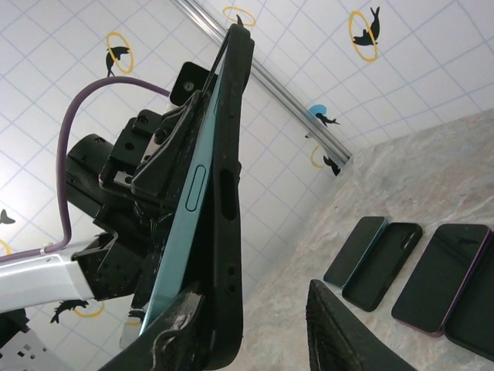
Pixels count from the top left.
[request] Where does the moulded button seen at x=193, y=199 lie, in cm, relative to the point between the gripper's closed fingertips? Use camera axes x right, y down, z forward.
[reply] (-2.0, -3.1, 0.1)
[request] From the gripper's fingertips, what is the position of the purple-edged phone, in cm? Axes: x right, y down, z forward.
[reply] (20.5, 9.5, 25.3)
